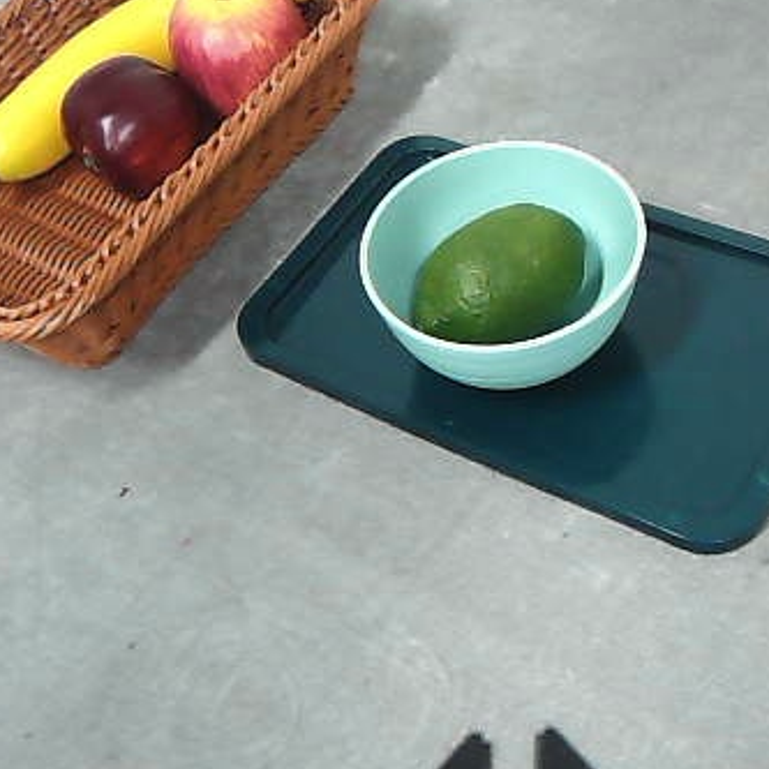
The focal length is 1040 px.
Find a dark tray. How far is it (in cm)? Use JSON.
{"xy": [677, 437], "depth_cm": 43.7}
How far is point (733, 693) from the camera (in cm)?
38.1
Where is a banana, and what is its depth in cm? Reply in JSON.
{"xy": [19, 139], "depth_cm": 52.0}
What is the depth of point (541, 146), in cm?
44.9
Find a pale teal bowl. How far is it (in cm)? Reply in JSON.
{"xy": [481, 178], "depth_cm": 45.8}
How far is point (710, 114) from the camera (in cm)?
54.4
